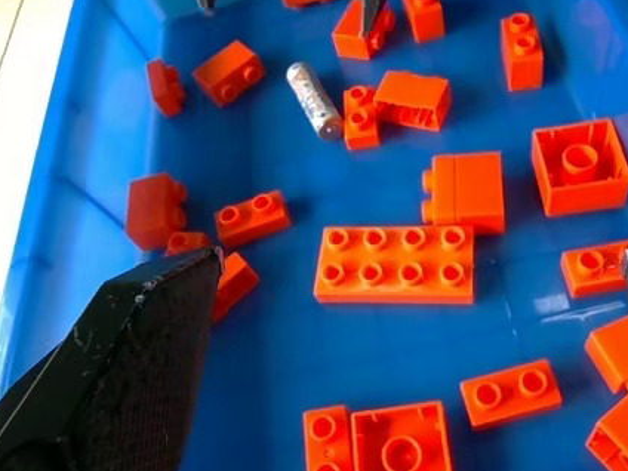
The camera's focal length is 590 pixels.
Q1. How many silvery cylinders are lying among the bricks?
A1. There is one silvery cylinder, near the top of the picture.

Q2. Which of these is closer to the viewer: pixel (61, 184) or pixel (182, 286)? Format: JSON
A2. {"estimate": "pixel (182, 286)"}

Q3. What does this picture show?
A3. It shows a close view into a blue bin holding loose orange-red toy bricks and a small silvery cylinder, with part of a black gripper in the foreground.

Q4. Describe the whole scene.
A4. Many orange-red toy building bricks are scattered across the bottom of a blue plastic bin, along with a small silvery cylinder. A dark gripper finger reaches in from the lower left, and a bright, pale surface shows beyond the bin at the upper left.

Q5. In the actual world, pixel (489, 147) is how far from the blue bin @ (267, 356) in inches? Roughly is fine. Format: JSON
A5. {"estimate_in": 5}

